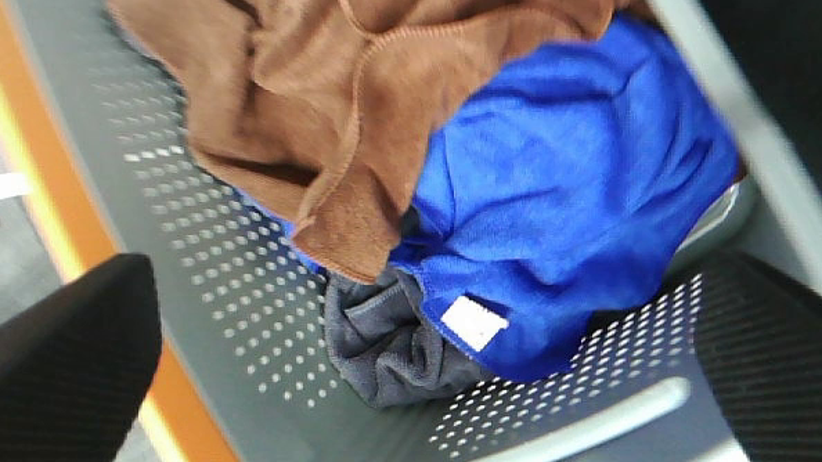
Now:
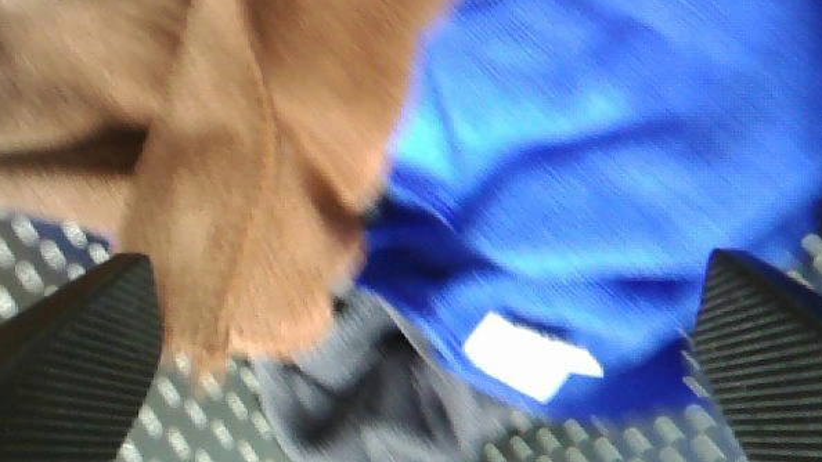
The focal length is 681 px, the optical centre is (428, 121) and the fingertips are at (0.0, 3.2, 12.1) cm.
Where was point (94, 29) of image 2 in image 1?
[297, 112]
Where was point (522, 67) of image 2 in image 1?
[487, 155]
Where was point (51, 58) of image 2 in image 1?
[274, 122]
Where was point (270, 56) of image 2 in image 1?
[369, 120]
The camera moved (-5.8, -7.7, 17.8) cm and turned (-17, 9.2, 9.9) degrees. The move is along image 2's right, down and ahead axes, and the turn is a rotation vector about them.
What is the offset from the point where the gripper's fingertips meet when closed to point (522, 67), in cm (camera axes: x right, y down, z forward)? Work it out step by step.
Same point in image 1: (487, 155)
Lens distortion: small
With the camera's turn undone = (487, 155) rotated by (17, -9.2, -9.9) degrees = (364, -51)
Disparity in x = 364 − 522 = -158 px
Pixels from centre = 364 − 428 = -64 px
Depth = (focal length × move right − pixels from centre × move ahead) / disparity = (681 × (-5.8) − (-64) × 17.8) / (-158) = (-3949.8 − (-1139.2)) / (-158) = -2810.6 / (-158) = 17.8 cm
Right of the camera = (x − centre x) × depth / focal length = (522 − 428) × 17.8 / 681 = 2.5 cm
Down from the camera = (y − centre y) × depth / focal length = (67 − 121) × 17.8 / 681 = -1.4 cm
From the fingertips = (right, down, depth) − fingertips = (2.5, -1.4, 17.8) − (0.0, 3.2, 12.1) = (2.5, -4.6, 5.7) cm
Between the fingers? no
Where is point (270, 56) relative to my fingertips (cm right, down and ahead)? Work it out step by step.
Same point in image 1: (369, 120)
Lens distortion: small
With the camera's turn undone = (369, 120) rotated by (17, -9.2, -9.9) degrees = (233, -69)
Disparity in y = -69 − 56 = -125 px
Pixels from centre = -69 − 121 = -190 px
Depth = (focal length × move down − pixels from centre × move ahead) / disparity = (681 × (-7.7) − (-190) × 17.8) / (-125) = (-5243.7 − (-3382)) / (-125) = -1861.7 / (-125) = 14.9 cm
Right of the camera = (x − centre x) × depth / focal length = (270 − 428) × 14.9 / 681 = -3.5 cm
Down from the camera = (y − centre y) × depth / focal length = (56 − 121) × 14.9 / 681 = -1.4 cm
From the fingertips = (right, down, depth) − fingertips = (-3.5, -1.4, 14.9) − (0.0, 3.2, 12.1) = (-3.5, -4.6, 2.8) cm
Between the fingers? no
